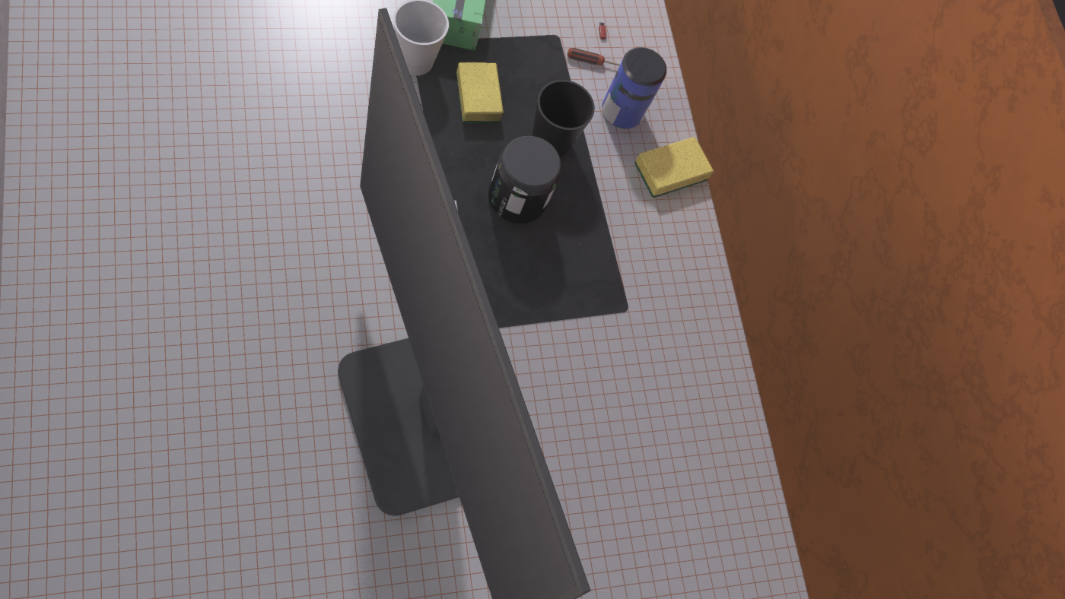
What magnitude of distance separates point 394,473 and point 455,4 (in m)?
0.69

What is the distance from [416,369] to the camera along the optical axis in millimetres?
1373

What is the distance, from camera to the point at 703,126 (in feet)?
6.84

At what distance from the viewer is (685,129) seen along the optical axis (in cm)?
161.9

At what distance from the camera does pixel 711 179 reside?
2062mm

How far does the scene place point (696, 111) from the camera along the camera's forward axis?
2.11 metres

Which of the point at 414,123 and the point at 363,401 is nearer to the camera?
the point at 414,123

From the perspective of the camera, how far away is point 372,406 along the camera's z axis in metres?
1.34

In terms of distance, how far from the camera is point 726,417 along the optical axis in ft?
4.74

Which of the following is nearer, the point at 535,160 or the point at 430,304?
the point at 430,304

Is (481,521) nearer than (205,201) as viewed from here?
Yes

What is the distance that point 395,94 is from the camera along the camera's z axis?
1042 mm

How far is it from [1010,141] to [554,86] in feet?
1.96

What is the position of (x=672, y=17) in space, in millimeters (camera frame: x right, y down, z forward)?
(292, -590, 2200)

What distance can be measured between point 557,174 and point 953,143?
50.7cm

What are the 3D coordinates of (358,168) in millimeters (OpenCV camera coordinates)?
(-244, -184, 1481)

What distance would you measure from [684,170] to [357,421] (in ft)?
1.99
